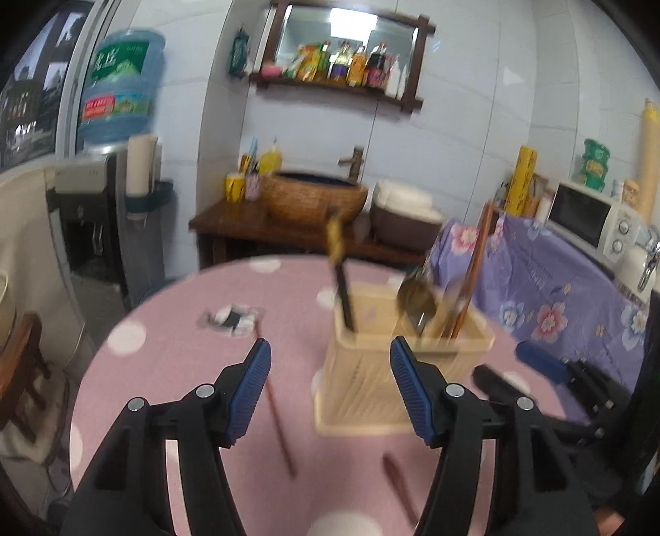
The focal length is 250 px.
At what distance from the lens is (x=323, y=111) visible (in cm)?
95.4

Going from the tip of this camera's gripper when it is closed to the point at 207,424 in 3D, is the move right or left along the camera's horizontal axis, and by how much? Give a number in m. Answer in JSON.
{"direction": "left", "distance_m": 0.038}

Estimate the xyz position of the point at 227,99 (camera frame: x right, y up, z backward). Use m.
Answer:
(-0.395, 0.677, -0.735)

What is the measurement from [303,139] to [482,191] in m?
0.952

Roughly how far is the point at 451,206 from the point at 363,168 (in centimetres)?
49.8

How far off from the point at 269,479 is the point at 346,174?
3.761 feet

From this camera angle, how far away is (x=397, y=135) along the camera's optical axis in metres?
1.008

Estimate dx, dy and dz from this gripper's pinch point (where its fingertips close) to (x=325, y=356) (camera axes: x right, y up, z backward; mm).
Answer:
(-8, -79, -223)

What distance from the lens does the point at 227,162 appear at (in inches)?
36.59

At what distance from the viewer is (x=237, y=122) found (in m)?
0.907

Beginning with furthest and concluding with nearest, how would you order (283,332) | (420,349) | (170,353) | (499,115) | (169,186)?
(499,115) → (169,186) → (283,332) → (170,353) → (420,349)

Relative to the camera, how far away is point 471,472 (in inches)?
1.68

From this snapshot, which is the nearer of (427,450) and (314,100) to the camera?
(427,450)

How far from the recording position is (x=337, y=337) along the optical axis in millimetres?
177

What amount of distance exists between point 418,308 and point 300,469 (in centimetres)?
20.0

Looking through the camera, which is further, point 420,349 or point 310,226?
point 310,226

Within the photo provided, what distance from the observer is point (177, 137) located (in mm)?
636

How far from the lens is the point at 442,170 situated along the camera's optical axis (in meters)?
1.082

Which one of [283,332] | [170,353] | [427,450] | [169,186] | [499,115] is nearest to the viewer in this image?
[427,450]

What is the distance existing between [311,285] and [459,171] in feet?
3.426

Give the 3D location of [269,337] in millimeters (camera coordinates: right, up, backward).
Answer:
(-92, -91, -364)

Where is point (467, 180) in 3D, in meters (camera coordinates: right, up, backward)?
(0.705, 0.495, -1.099)

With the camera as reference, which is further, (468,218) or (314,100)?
(468,218)

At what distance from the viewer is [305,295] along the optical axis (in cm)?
47.7

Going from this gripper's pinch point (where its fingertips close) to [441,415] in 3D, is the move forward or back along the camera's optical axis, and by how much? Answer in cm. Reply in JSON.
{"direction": "back", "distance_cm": 6.2}

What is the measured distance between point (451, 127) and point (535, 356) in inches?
47.75

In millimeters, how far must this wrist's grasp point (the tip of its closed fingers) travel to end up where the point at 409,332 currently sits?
131
